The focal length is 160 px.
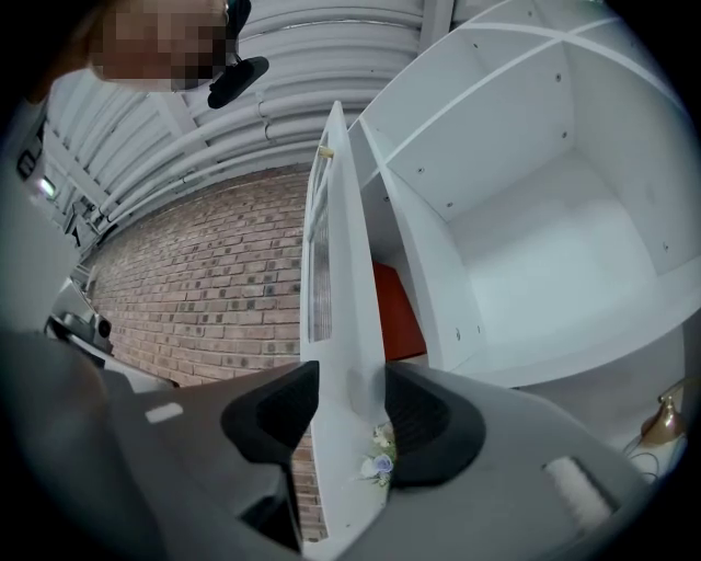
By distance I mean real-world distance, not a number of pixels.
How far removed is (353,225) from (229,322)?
28.99 inches

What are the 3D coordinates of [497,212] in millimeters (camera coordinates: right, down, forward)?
(319, -143, 274)

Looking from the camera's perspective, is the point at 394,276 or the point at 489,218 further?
the point at 394,276

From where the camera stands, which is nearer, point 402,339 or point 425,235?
point 425,235

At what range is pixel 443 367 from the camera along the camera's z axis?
12.5 centimetres

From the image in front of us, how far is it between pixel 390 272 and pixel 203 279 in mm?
891

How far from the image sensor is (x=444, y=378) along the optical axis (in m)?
0.063

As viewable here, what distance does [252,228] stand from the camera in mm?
796

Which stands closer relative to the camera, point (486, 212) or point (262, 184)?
point (486, 212)

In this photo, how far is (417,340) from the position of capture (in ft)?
1.178

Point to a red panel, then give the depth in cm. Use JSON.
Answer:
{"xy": [395, 311], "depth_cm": 37.2}

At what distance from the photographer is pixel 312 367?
8.9cm

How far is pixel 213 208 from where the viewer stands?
0.890 meters

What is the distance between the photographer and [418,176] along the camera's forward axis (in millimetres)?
258

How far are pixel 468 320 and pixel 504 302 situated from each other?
134 millimetres

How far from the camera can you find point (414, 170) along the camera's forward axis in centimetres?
24.5

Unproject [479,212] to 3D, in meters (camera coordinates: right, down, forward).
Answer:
(0.294, -0.151, 0.308)

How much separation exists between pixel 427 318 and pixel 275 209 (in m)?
0.954
